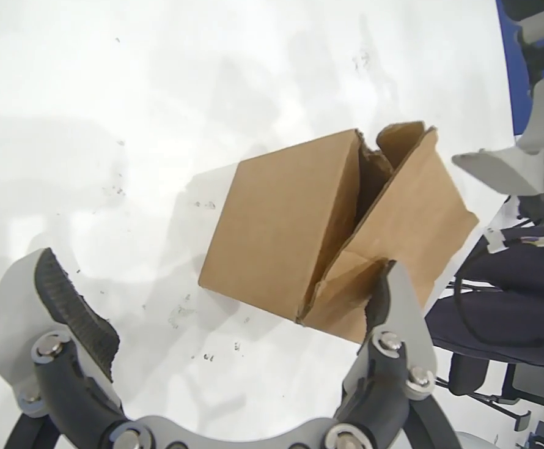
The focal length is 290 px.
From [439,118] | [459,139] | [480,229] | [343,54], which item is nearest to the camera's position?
[343,54]

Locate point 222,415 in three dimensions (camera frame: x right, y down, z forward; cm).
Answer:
(-3.1, 12.3, 17.4)

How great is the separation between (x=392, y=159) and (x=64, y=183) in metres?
0.14

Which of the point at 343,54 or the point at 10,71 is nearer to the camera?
the point at 10,71

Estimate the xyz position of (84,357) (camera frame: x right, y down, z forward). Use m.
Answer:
(-0.048, 0.034, 0.066)

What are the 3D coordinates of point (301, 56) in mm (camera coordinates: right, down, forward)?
(20, -116, 215)

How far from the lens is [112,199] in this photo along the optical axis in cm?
13.4

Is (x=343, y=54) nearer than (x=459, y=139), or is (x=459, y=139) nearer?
(x=343, y=54)

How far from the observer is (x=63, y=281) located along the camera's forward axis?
0.09 m

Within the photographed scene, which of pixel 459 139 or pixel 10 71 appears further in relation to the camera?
pixel 459 139

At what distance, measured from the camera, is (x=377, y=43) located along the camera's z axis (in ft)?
0.90

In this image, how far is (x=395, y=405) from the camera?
0.227 feet

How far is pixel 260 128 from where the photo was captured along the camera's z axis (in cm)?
19.2

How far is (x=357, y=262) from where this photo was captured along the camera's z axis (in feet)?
0.37

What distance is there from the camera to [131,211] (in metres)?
0.14

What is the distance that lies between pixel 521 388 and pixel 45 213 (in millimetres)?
1926

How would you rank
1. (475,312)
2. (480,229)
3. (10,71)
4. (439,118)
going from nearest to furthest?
(10,71), (439,118), (480,229), (475,312)

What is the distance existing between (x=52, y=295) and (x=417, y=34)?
0.39 m

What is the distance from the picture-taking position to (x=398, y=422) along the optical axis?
0.221 ft

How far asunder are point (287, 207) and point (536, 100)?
0.548 feet

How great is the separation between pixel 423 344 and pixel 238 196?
0.11 m

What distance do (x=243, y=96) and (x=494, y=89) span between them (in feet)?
1.54

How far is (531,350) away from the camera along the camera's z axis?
700 mm
